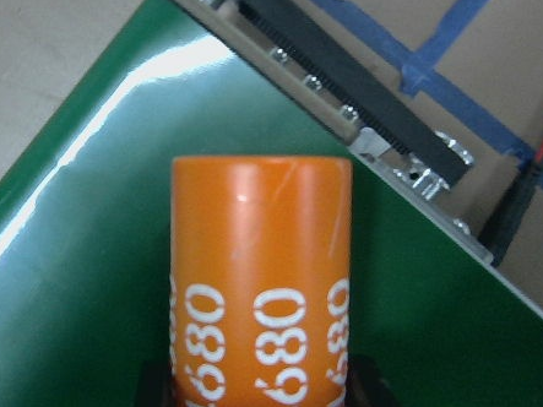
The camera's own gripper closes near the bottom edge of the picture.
To point right at the orange cylinder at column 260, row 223, the image-frame shift for the gripper is up.
